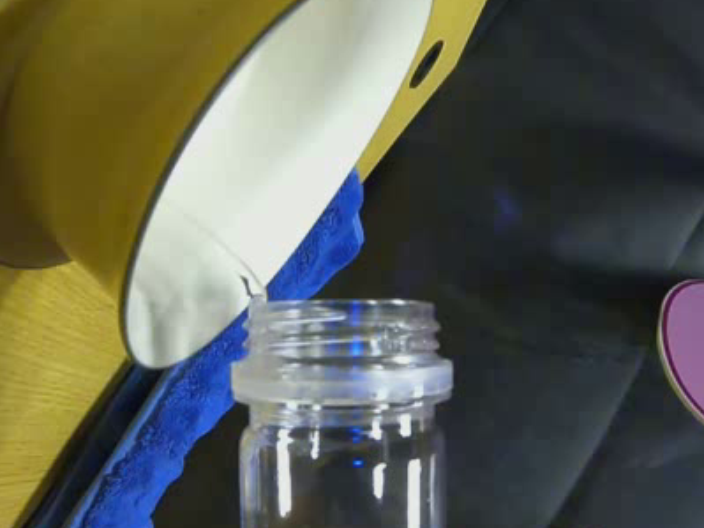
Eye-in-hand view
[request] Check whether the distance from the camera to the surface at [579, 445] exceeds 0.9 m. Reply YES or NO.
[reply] NO
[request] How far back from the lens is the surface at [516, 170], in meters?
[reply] 0.598 m
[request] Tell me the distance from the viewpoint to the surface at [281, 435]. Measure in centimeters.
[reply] 9.3 cm
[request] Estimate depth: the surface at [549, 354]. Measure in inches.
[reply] 20.2 in
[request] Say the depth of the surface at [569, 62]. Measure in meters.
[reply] 0.567 m
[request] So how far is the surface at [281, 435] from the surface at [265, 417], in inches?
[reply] 0.2 in
